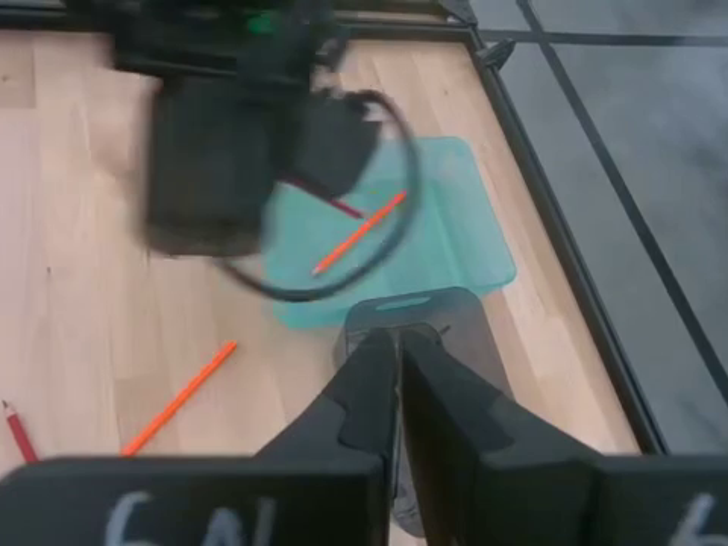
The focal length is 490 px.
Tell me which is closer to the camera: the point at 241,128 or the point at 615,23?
the point at 241,128

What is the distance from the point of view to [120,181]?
1.676 ft

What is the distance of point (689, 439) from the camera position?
69.22 inches

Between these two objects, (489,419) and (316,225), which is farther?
(316,225)

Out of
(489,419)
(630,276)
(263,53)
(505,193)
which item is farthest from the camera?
(630,276)

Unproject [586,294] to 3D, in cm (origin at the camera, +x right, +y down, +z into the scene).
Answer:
(27.3, 2.7, 60.4)

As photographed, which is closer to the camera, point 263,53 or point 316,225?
point 263,53

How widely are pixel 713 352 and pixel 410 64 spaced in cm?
190.4

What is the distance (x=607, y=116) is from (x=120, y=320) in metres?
2.490

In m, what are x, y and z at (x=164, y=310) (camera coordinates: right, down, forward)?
(-0.192, 0.036, 0.470)

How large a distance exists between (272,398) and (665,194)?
7.708 feet

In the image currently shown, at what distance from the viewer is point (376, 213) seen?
1.905 feet

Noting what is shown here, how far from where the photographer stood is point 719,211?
2307 mm

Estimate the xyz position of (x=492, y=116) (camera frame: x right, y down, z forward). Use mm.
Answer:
(185, -226, 707)

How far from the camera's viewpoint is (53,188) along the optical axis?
48.8cm

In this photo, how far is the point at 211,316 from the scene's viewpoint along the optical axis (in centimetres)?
48.2

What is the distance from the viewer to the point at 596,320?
1.943 feet

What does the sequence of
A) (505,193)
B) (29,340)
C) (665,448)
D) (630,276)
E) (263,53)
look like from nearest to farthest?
(263,53) → (29,340) → (665,448) → (505,193) → (630,276)

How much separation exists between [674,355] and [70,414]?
2.075 m

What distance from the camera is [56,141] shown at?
20.02 inches

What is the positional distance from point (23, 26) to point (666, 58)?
3.118m

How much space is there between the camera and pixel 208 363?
463mm

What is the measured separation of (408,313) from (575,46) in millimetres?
2604
